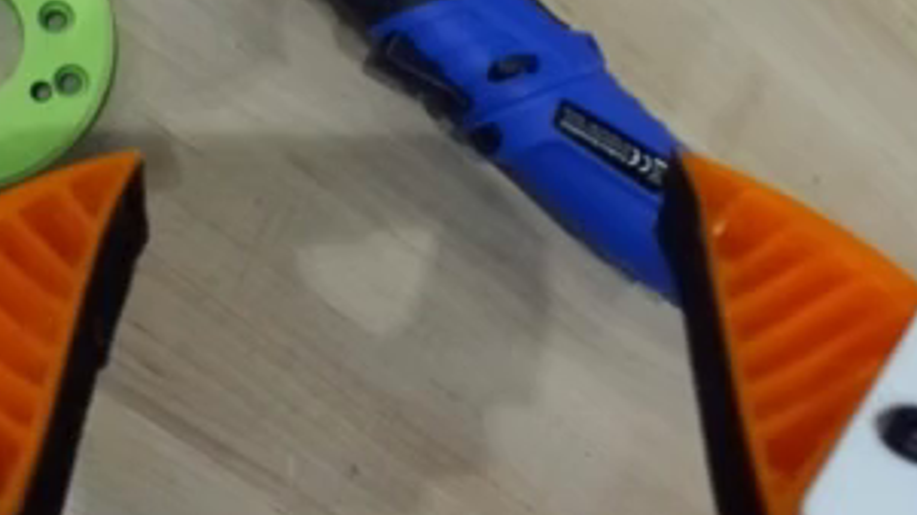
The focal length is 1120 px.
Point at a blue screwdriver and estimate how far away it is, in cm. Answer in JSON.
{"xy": [488, 89], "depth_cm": 32.3}
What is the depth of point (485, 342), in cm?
37.3
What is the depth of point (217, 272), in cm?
34.7
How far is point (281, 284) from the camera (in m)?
0.352
